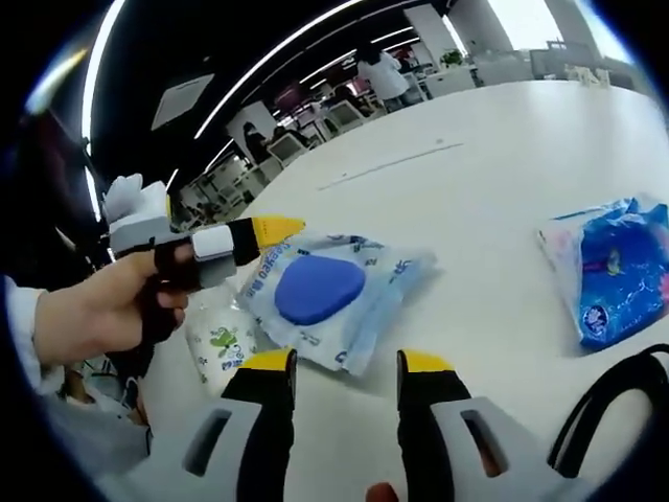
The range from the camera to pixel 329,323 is 0.17 m.
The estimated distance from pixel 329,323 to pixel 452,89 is 3.09 m.
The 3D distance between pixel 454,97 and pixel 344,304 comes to 0.80 m.
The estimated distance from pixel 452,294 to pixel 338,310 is 0.09 m.
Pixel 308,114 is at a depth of 3.05 m.
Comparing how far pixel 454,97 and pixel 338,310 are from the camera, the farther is pixel 454,97.
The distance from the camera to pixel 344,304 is 0.17 m.
